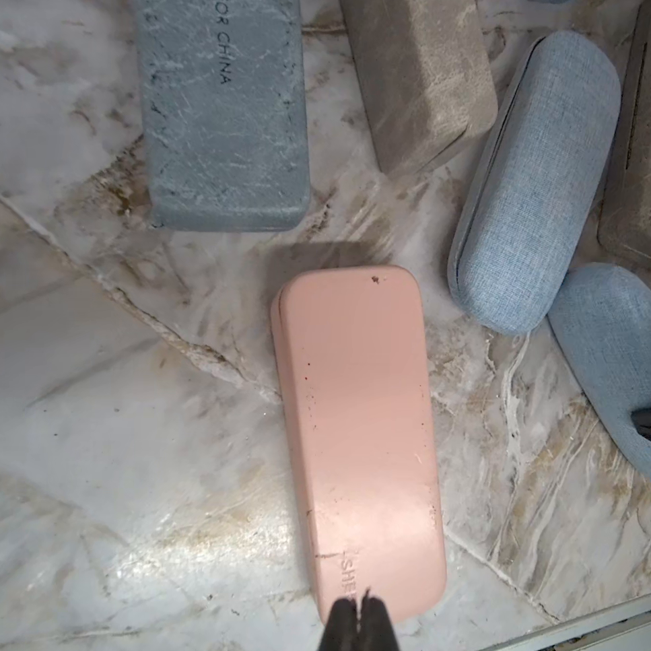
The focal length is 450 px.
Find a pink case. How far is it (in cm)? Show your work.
Pixel: (345, 316)
Edge pixels: (290, 452), (433, 438)
Size in the image = √((433 − 290)² + (452 − 438)²) = 144 px
Real size ≈ 6.9 cm
Depth = focal length × real size ÷ size in the image = 450 × 6.9 ÷ 144 = 21.6 cm
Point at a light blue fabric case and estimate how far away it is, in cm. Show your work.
Pixel: (533, 186)
Edge pixels: (484, 324), (586, 39)
Size in the image = √((586 − 484)² + (324 − 39)²) = 303 px
Real size ≈ 15.3 cm
Depth = focal length × real size ÷ size in the image = 450 × 15.3 ÷ 303 = 22.7 cm
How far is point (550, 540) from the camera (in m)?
0.290
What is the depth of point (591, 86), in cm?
24.4
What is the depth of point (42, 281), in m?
0.188
